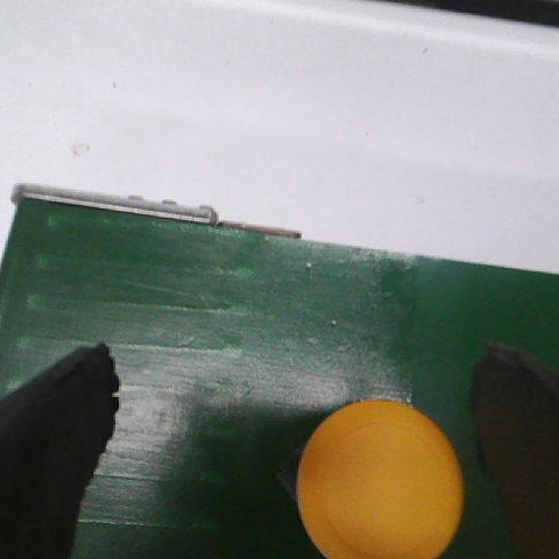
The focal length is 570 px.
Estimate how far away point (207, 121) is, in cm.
30.6
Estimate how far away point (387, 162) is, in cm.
30.5
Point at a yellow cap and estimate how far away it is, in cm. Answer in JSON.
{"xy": [380, 472], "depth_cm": 13.3}
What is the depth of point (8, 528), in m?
0.07
